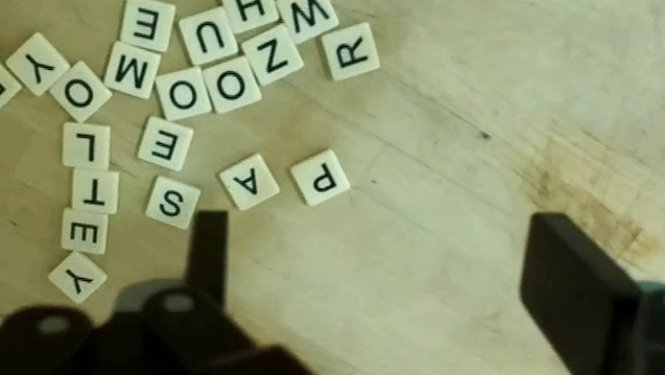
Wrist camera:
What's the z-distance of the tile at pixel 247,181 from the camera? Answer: ~312 millimetres
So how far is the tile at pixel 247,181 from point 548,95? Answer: ~122 millimetres
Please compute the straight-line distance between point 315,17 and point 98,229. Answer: ~125 millimetres
